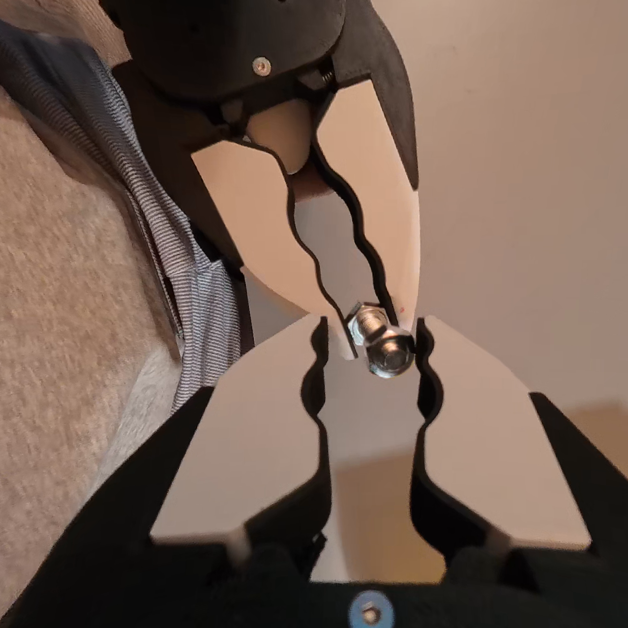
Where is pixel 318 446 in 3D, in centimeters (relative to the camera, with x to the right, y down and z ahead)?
(0.2, 2.7, 7.8)

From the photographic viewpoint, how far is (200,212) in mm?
149

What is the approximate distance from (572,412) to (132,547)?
1.126 feet

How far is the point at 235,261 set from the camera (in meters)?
0.151

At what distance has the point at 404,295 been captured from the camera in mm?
151

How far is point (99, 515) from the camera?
70mm

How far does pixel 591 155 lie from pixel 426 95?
5.26 inches

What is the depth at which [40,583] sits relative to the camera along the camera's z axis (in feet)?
0.200

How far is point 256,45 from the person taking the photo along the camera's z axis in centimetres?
14.0

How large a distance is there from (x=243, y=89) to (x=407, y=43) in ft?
0.629

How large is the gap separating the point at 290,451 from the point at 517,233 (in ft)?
0.906

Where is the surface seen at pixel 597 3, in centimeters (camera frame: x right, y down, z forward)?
(20.2, -21.9, 26.8)

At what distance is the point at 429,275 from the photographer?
29.0 cm

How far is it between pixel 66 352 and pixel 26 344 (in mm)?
18

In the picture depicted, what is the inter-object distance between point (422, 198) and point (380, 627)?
27.6 cm

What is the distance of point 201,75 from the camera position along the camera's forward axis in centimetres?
14.1

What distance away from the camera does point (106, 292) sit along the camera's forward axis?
26.0 cm

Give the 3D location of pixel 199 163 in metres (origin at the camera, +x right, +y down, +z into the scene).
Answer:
(-0.037, -0.051, 0.147)
